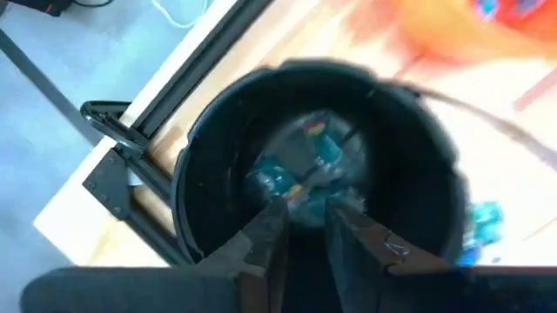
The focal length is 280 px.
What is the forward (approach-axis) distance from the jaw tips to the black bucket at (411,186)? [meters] I'd say 0.104 m.
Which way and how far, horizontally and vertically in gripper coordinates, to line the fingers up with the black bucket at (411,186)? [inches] Move 3.6 in to the right and 1.6 in down.
